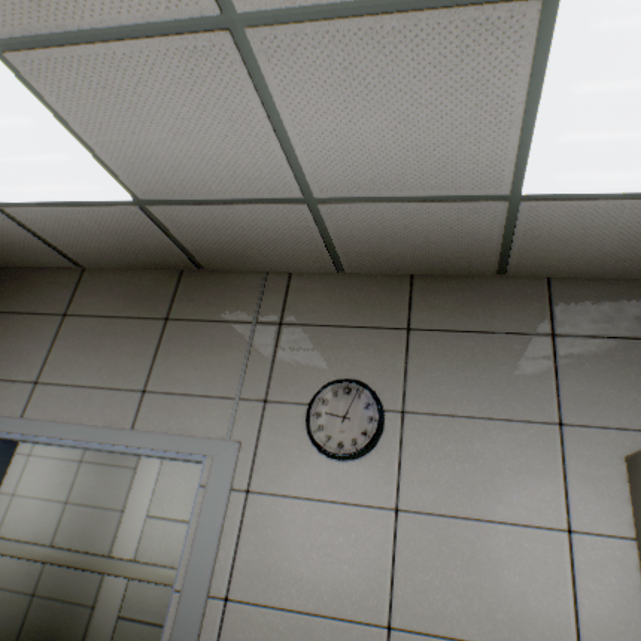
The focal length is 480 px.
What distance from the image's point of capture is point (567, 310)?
2.66m

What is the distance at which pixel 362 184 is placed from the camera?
2208mm

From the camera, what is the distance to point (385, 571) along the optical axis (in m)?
2.44

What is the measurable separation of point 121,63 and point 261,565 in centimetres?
240

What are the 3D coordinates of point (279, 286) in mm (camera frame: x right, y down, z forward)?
(-264, -238, 3195)

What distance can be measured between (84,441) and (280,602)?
1.53 m

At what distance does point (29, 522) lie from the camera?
258 inches

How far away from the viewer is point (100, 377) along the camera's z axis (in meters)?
3.26

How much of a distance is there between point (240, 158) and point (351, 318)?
123 centimetres

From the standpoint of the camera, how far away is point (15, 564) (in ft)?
20.9

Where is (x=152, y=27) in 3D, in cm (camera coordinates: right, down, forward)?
(-58, -103, 160)

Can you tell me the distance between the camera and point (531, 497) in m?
2.39

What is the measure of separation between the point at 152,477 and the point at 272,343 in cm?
412

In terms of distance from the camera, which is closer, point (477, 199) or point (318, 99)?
point (318, 99)

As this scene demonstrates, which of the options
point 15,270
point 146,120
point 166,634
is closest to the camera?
point 146,120

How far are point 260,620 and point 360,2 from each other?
106 inches

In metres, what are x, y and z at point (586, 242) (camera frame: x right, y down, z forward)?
(1.39, -0.41, 2.37)

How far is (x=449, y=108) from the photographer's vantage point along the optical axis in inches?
66.8

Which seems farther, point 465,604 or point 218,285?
point 218,285

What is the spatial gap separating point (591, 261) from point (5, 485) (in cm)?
748

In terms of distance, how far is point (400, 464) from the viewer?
260cm

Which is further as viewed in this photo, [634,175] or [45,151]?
[45,151]

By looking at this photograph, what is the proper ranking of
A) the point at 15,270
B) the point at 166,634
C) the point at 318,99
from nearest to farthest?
the point at 318,99 → the point at 166,634 → the point at 15,270
